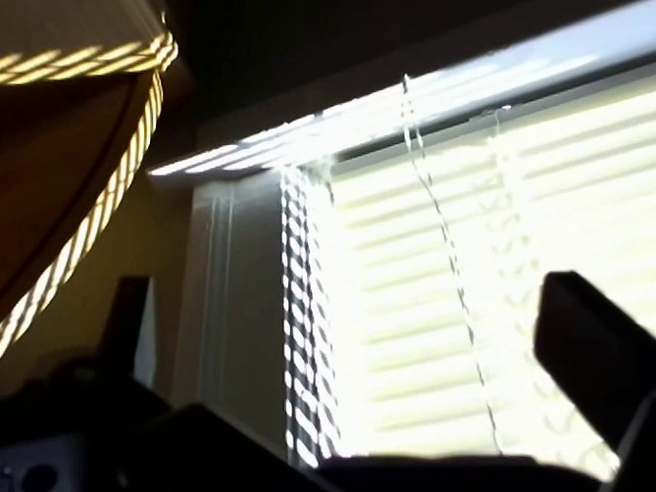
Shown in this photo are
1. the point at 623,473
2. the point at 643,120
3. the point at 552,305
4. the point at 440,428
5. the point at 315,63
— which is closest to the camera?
the point at 623,473

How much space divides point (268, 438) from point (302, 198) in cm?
21.6

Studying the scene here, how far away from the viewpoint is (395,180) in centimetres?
59.5

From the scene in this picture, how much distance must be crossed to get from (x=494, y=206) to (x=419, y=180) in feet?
0.215

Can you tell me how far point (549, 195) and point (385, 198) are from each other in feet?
0.397

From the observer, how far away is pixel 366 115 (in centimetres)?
57.1

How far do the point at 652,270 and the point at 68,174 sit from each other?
1.392ft

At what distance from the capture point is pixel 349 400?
479 mm

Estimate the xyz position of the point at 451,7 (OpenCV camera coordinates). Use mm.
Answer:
(105, -208, 640)

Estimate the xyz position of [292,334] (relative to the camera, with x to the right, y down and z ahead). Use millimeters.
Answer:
(-25, 59, 487)

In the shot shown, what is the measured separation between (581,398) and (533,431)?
0.289 metres

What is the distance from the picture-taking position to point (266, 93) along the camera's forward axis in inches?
25.58

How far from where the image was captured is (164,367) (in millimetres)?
498

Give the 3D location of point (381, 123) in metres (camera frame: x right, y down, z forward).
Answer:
(0.041, -0.098, 0.578)

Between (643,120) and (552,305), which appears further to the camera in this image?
(643,120)

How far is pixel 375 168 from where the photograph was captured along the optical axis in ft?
1.988

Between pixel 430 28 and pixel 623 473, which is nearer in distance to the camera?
pixel 623 473

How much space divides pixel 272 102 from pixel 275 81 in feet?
0.175

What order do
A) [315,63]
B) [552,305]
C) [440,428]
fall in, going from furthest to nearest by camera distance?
[315,63]
[440,428]
[552,305]

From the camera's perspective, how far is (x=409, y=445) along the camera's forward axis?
446 mm

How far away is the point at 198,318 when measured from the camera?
0.513 meters

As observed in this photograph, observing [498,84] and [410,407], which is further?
[498,84]

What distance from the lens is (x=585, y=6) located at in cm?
53.8
